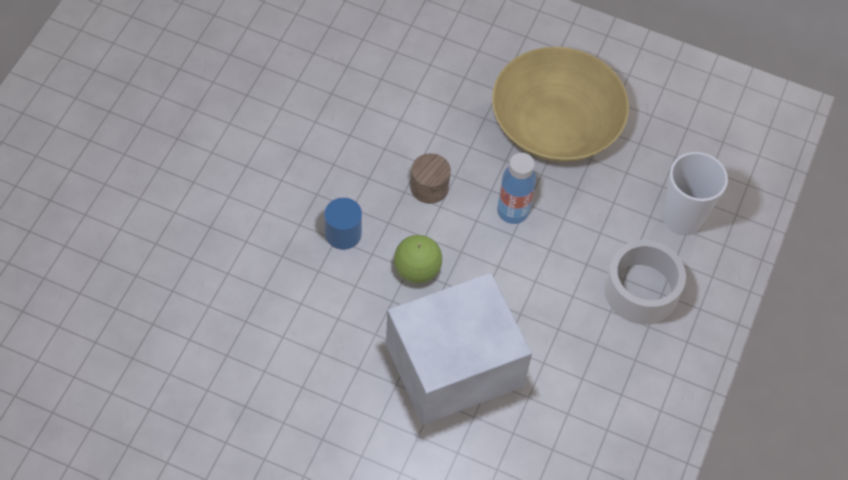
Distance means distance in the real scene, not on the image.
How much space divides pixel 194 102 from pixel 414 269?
401mm

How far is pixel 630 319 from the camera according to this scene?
186.5 cm

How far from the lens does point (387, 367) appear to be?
1824mm

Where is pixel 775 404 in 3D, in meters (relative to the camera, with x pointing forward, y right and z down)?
(2.835, 0.662, 0.310)

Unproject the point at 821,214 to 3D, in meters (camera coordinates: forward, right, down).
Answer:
(3.052, 0.805, -0.052)

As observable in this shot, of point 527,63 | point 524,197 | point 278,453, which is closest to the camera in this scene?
point 278,453

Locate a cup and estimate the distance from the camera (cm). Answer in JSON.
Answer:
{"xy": [695, 183], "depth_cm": 192.1}

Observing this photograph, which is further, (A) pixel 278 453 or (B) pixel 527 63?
(B) pixel 527 63

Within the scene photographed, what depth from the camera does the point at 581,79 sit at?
2026mm

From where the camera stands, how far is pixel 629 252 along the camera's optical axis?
73.73 inches

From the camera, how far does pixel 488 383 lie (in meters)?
1.762

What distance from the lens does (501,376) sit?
5.774 ft

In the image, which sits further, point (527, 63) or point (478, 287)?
point (527, 63)

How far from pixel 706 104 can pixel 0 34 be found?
173.0 cm

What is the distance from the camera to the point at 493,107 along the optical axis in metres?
1.958

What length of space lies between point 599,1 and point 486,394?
1697 millimetres

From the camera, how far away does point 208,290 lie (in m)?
1.865

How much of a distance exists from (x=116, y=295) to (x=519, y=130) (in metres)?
0.566
